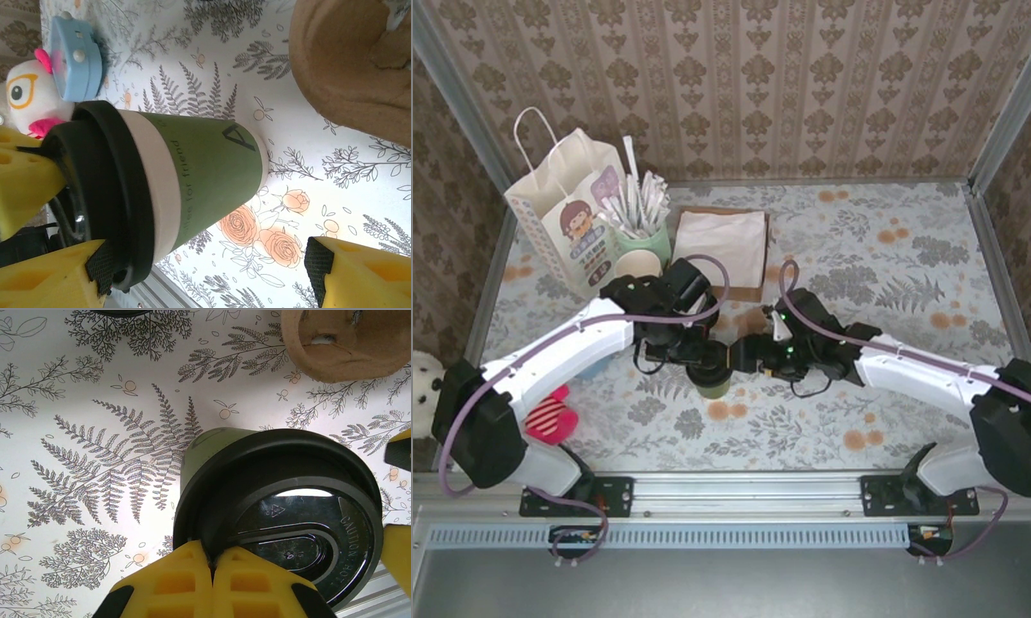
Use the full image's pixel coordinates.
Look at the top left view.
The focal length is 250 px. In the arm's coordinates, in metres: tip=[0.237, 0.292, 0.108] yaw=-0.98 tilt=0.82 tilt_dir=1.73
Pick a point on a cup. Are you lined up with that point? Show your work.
Cup: at (192, 167)
Where the gripper would land if it went straight down: (312, 193)
Gap right in the image ≈ -0.022 m
Gap up in the image ≈ 0.027 m
Image right, in the arm's axes = (cos(yaw), sin(yaw)) = (cos(-0.98), sin(-0.98)) = (0.557, -0.830)
Image up, in the arm's axes = (-sin(yaw), cos(yaw)) = (0.830, 0.557)
Move = gap right × image right + gap up × image up = -0.022 × (0.557, -0.830) + 0.027 × (0.830, 0.557) = (0.010, 0.033) m
Target = tip + move = (0.237, 0.292) + (0.010, 0.033) = (0.247, 0.325) m
Length of the move = √(0.010² + 0.033²) = 0.034 m
Lined up (within 0.02 m)? 0.034 ≥ 0.02, so no
